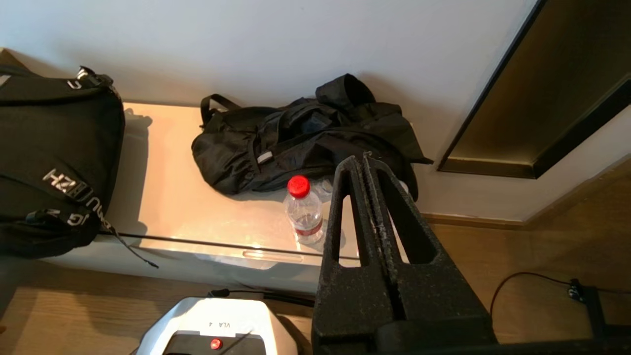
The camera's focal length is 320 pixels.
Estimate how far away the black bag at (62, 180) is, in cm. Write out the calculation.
True size ≈ 34.5 cm
Endpoints: (62, 79), (62, 253)
Size in the image = 253 - 79 = 174 px
Depth = focal length × true size / size in the image = 320 × 34.5 / 174 = 63.4 cm
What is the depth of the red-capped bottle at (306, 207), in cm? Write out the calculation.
True size ≈ 6.1 cm
Endpoints: (288, 215), (321, 202)
Size in the image = √((321 - 288)² + (215 - 202)²) = 35 px
Depth = focal length × true size / size in the image = 320 × 6.1 / 35 = 55.8 cm
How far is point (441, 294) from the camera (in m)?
0.073
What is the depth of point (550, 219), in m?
1.229
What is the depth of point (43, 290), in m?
1.279
